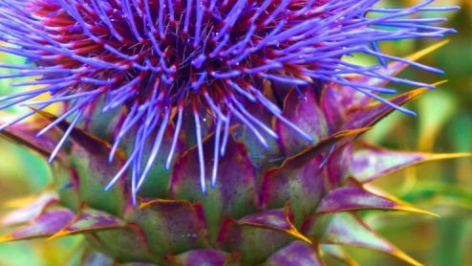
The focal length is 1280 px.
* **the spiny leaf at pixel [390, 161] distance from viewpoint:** 0.174 metres.
